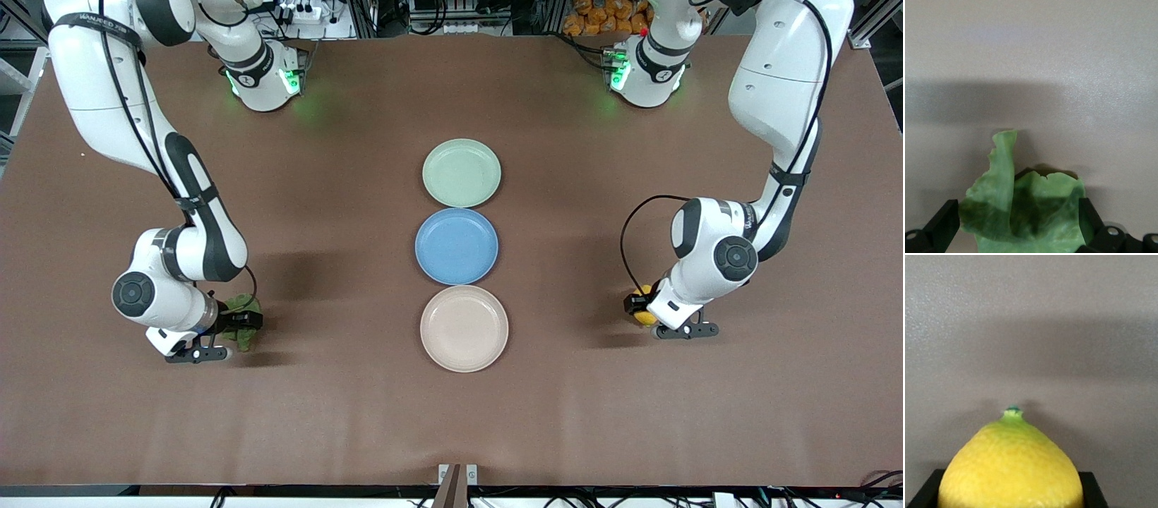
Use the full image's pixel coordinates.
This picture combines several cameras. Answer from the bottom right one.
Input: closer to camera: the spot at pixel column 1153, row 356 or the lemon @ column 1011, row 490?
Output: lemon @ column 1011, row 490
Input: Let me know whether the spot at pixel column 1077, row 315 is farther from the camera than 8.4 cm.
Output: Yes
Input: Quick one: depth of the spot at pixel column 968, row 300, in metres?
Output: 0.153
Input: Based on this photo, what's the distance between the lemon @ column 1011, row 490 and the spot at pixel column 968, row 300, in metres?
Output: 0.088
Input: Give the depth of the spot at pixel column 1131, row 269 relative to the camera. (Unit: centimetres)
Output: 15.2
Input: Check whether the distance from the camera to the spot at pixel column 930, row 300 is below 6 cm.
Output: No
